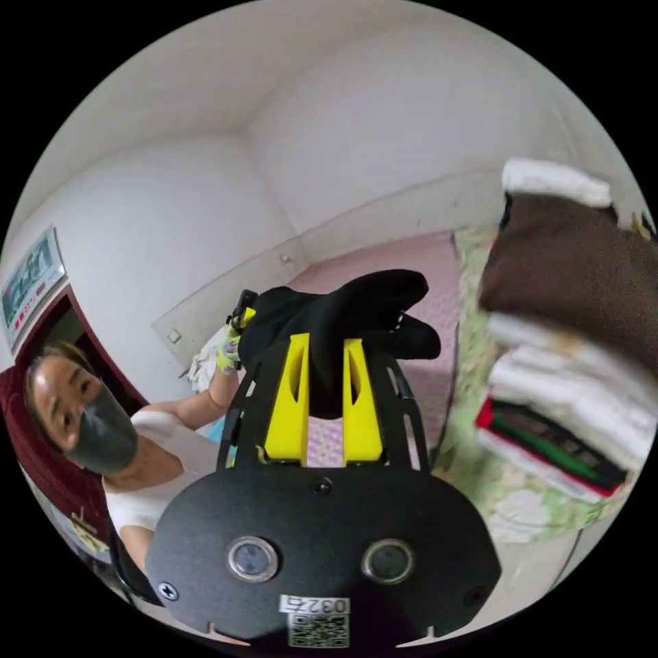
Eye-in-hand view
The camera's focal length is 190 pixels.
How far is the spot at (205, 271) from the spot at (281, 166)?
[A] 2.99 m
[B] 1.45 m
B
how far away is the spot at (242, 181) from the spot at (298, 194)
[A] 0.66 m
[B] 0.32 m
A
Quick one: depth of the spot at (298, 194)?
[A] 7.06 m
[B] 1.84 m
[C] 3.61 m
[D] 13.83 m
B
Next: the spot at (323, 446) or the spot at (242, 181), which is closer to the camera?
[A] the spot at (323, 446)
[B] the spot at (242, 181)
A
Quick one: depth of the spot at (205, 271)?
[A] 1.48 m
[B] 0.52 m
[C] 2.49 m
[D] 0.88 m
A
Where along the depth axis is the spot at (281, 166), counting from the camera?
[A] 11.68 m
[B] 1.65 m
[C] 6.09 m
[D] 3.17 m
B
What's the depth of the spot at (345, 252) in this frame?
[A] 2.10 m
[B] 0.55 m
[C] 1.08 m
A
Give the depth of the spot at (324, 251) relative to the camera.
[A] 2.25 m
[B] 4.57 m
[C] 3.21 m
A
